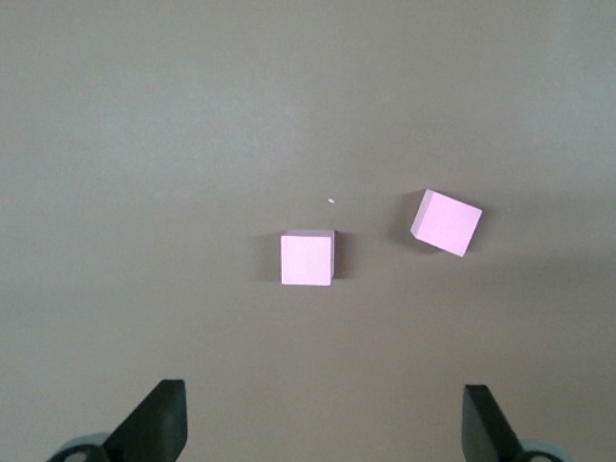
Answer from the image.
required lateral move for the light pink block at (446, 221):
Right.
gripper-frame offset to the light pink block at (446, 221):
0.118 m to the right, 0.037 m up and 0.397 m forward.
